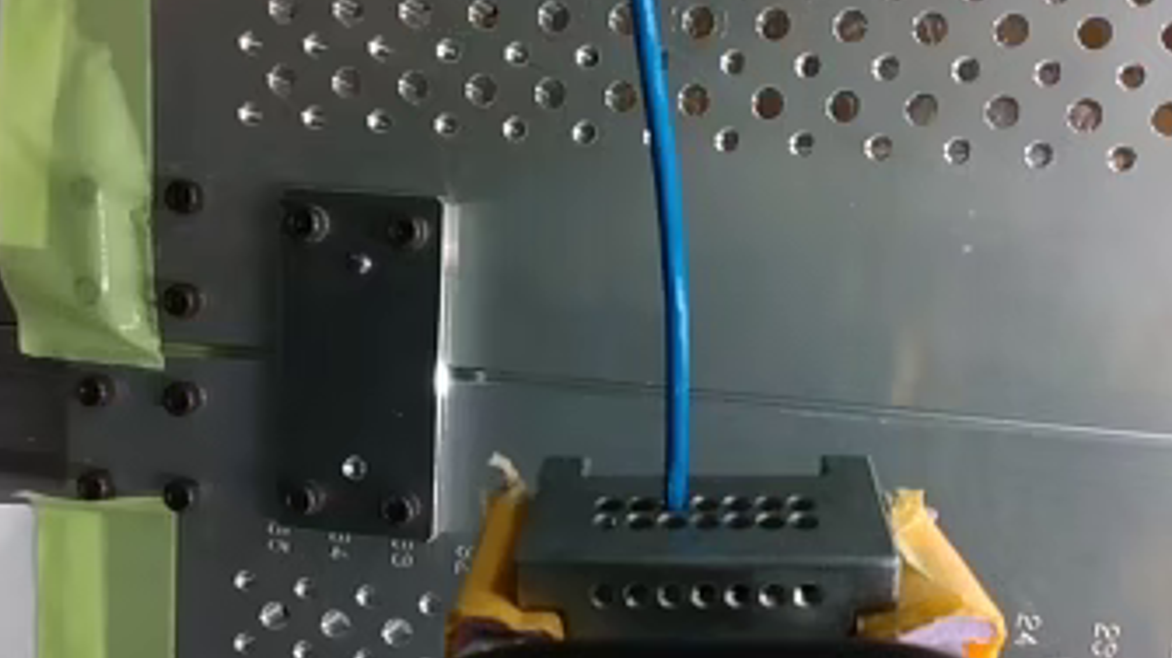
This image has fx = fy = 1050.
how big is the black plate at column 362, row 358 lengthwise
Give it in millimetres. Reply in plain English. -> From one end to the other, the black plate at column 362, row 358 is roughly 98 millimetres.
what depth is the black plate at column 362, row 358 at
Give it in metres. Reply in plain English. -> The z-distance from the camera to the black plate at column 362, row 358 is 0.305 metres.
